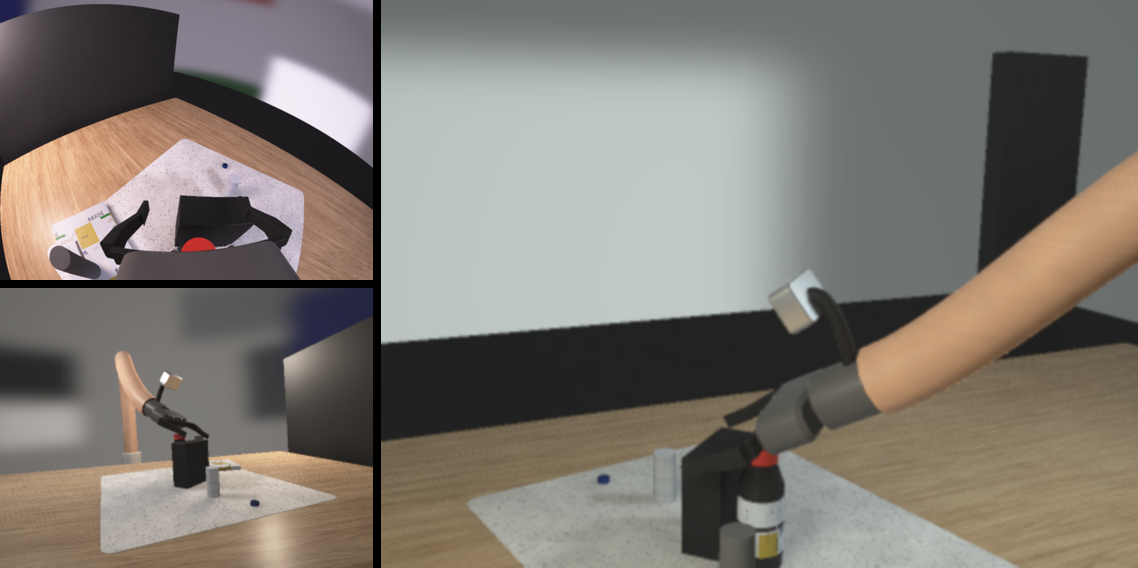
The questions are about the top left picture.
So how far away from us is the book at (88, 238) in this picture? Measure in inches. The book at (88, 238) sits about 6.6 in away.
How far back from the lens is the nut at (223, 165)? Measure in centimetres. Estimated at 35.1 cm.
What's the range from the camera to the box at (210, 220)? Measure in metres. Looks like 0.147 m.
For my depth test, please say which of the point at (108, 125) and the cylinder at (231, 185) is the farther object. The point at (108, 125) sits farther back.
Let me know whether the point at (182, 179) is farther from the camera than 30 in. no
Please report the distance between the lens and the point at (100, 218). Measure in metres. Approximately 0.203 m.
